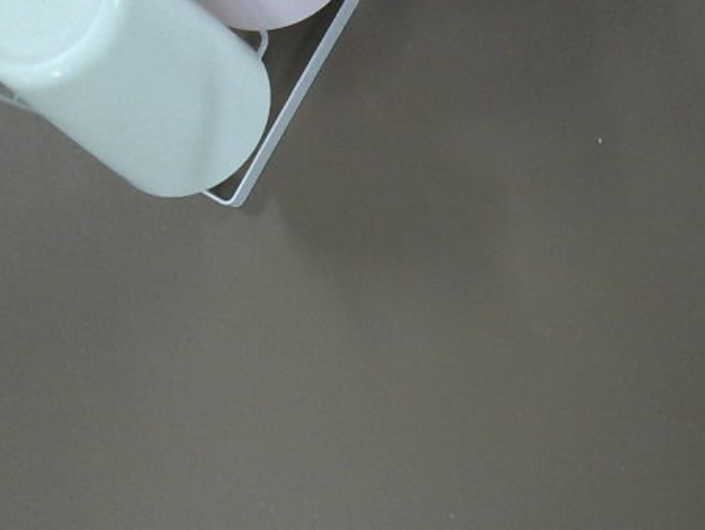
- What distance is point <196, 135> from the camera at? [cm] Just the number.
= 27.3
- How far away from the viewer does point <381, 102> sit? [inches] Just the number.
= 14.7
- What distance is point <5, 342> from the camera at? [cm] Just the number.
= 41.2
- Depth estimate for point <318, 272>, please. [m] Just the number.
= 0.379
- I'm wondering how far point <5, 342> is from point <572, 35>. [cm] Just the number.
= 34.1
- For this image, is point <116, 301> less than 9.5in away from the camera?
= No
